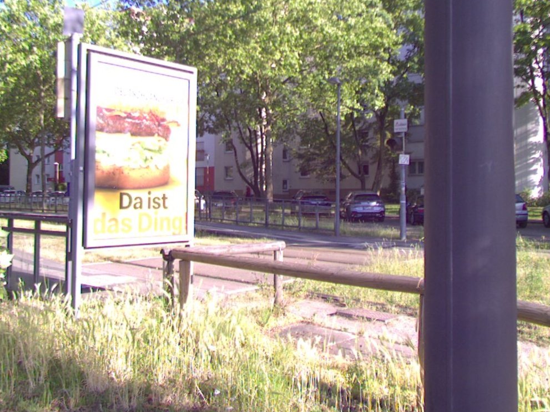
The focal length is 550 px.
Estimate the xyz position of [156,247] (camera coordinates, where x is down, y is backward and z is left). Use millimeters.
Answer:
(425, -5937, 1274)

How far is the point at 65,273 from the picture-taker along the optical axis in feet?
29.8

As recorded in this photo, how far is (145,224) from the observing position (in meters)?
5.80

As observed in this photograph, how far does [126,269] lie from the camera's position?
9.71 metres

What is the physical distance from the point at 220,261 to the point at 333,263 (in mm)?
2228

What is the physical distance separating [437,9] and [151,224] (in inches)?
172

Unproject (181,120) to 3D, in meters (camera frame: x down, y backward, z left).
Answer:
(-0.93, -6.14, 1.05)

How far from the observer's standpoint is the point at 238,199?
63.3 feet

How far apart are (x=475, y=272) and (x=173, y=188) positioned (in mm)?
5527

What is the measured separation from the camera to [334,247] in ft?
45.6

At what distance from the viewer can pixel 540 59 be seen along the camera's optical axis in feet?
113

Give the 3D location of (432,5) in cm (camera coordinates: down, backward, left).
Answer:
(-73, -204, -59)

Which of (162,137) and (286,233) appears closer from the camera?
(162,137)

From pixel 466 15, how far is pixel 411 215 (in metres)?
23.9

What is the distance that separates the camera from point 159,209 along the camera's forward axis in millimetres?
5929

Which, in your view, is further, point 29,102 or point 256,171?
point 256,171

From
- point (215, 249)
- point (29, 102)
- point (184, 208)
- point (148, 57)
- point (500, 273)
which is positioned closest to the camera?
point (215, 249)

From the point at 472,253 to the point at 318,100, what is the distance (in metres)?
19.6

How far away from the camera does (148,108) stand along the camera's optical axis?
5.79 meters

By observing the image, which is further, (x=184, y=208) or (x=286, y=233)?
(x=286, y=233)

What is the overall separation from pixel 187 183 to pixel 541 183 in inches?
1443

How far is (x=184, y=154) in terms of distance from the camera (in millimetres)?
6206

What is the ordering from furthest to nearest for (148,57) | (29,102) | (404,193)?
(404,193) > (29,102) > (148,57)
